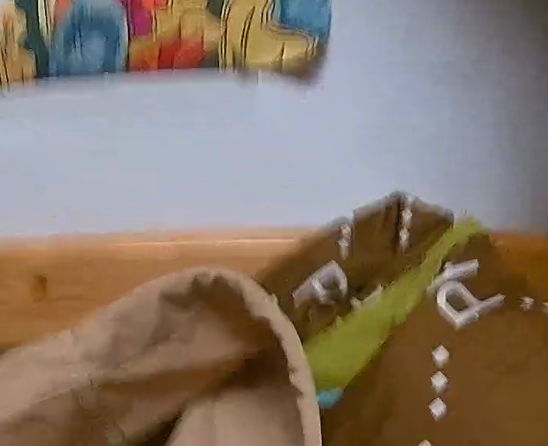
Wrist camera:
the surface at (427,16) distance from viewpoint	34.1 cm
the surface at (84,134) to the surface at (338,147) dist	15.5 cm
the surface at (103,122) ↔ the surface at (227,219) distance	9.8 cm
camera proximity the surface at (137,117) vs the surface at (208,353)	the surface at (208,353)
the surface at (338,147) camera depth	35.5 cm
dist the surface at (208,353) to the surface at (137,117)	21.1 cm
